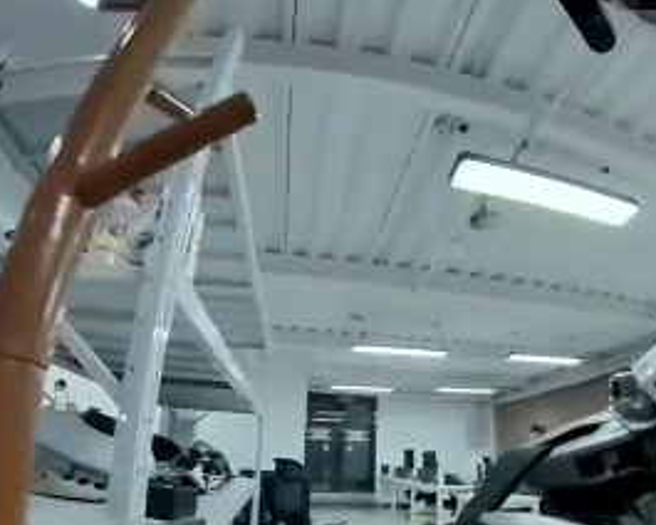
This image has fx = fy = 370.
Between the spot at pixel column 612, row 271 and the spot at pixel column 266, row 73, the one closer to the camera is the spot at pixel column 266, row 73.
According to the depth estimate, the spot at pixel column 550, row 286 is 3.6 metres from the camera.
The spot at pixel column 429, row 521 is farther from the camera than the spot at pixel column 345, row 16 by 2.4 metres.
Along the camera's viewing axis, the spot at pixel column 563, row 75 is 1.6 metres out.
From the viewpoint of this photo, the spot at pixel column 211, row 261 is 1.3 metres away.
